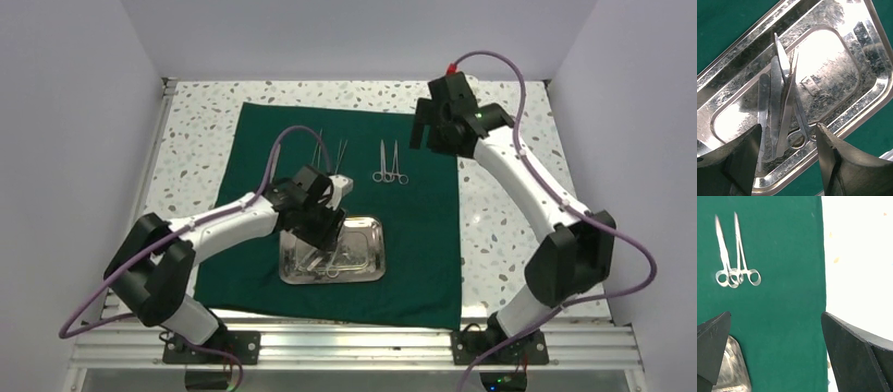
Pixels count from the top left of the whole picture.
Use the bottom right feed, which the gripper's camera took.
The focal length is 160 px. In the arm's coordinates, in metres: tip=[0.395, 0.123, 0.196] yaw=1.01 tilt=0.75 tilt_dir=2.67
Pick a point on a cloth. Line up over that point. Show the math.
Cloth: pixel (778, 245)
Going straight down, the gripper lands at: (783, 293)
Gap right in the image ≈ -0.010 m
Gap up in the image ≈ 0.095 m
Image right, in the arm's axes = (cos(yaw), sin(yaw)) = (cos(1.01), sin(1.01)) = (0.532, 0.847)
Image up, in the arm's axes = (-sin(yaw), cos(yaw)) = (-0.847, 0.532)
Move = gap right * image right + gap up * image up = -0.010 * (0.532, 0.847) + 0.095 * (-0.847, 0.532) = (-0.086, 0.042) m
New position = tip + move = (0.395, 0.123) + (-0.086, 0.042) = (0.309, 0.165) m
Distance to move = sqrt((-0.086)^2 + 0.042^2) = 0.096 m
Already lined up (within 0.02 m)? 0.096 >= 0.02, so no
